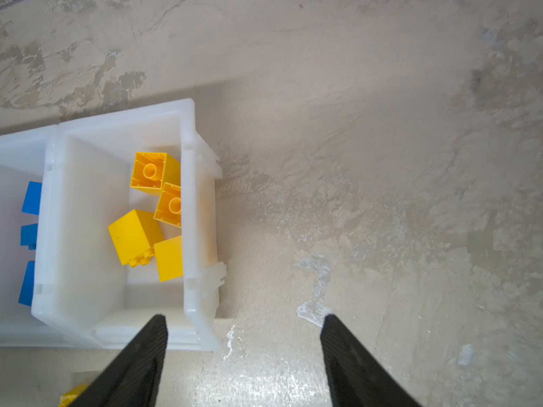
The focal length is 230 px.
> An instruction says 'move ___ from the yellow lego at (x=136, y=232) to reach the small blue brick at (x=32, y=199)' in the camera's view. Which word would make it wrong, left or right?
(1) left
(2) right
2
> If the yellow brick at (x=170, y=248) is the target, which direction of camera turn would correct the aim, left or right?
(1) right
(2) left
2
